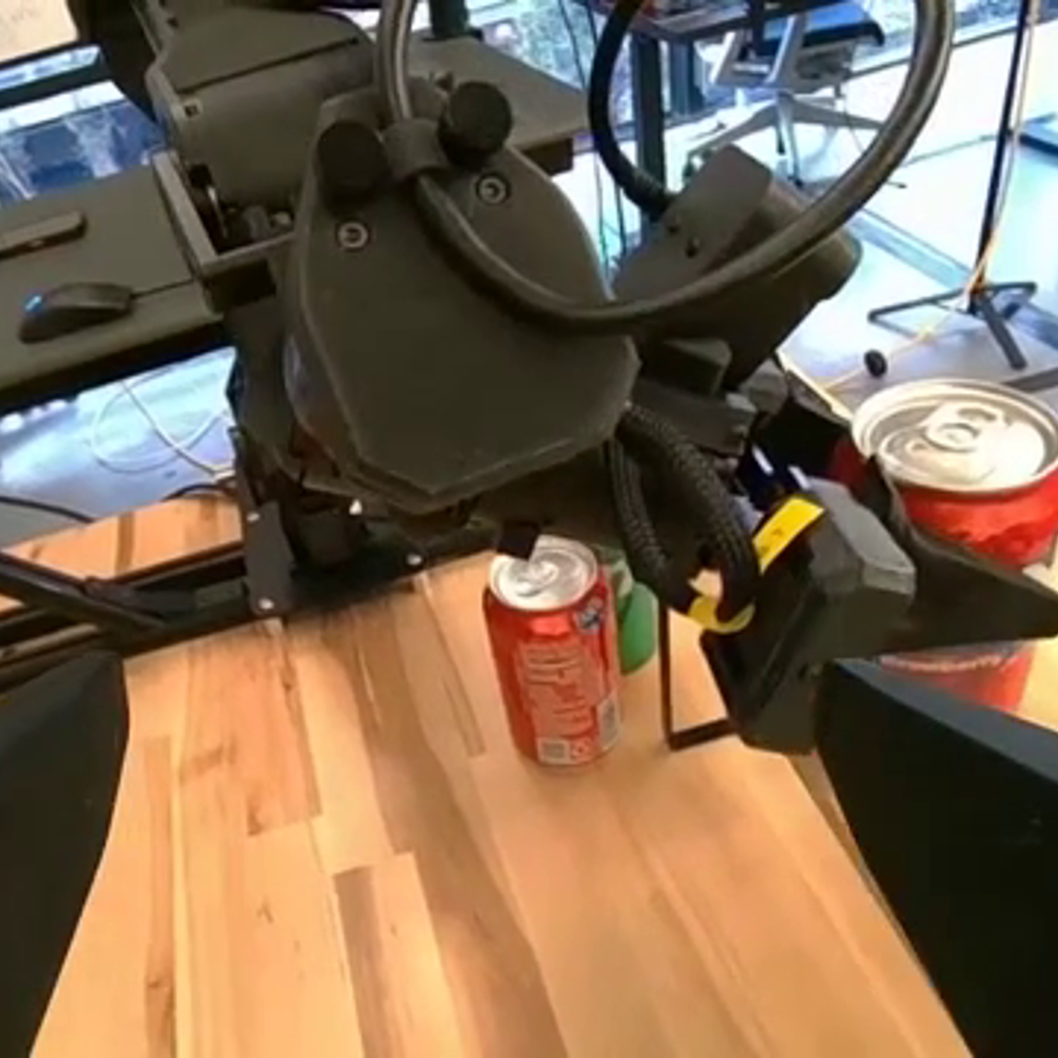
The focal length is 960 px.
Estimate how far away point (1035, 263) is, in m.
2.427
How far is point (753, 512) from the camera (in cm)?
24.5
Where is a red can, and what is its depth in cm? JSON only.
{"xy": [548, 589], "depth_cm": 46.7}
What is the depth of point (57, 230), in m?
1.219
